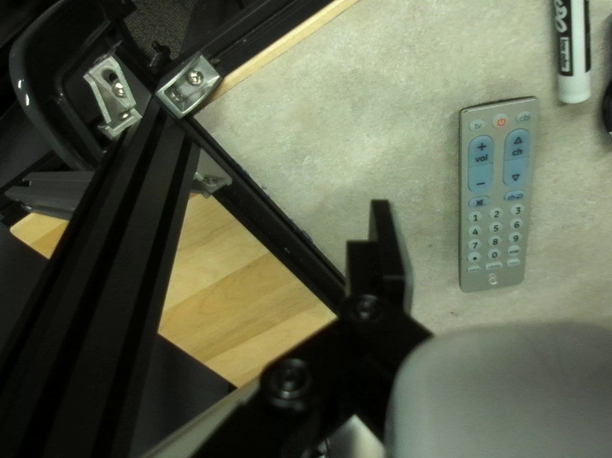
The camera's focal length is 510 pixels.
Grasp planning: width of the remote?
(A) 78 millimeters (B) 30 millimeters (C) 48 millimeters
C
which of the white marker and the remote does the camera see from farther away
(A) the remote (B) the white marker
A
